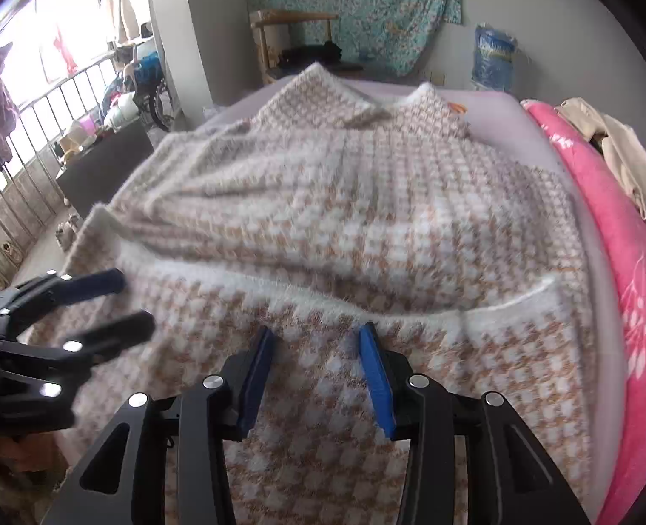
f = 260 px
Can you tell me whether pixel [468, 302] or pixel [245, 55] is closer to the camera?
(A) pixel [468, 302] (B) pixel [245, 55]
(A) pixel [468, 302]
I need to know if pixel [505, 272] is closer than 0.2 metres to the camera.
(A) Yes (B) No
(A) Yes
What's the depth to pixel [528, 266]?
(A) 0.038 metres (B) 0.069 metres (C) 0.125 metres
(C) 0.125 metres
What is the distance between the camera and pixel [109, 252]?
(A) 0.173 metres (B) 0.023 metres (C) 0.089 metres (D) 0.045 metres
(A) 0.173 metres
